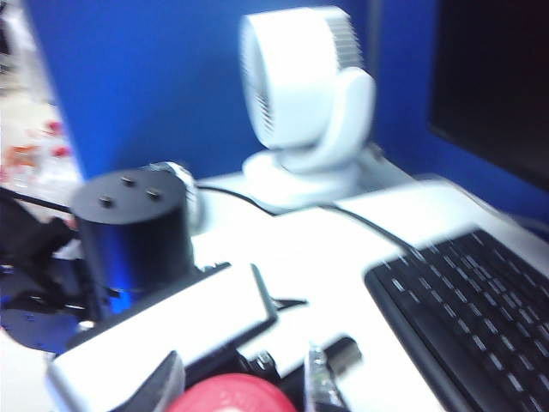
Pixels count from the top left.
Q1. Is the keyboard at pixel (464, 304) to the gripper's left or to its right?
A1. right

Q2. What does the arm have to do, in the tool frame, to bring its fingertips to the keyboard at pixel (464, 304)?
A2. right: 17.7 cm / down: 18.8 cm / forward: 20.4 cm

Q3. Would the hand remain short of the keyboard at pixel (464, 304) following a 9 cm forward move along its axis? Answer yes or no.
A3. yes

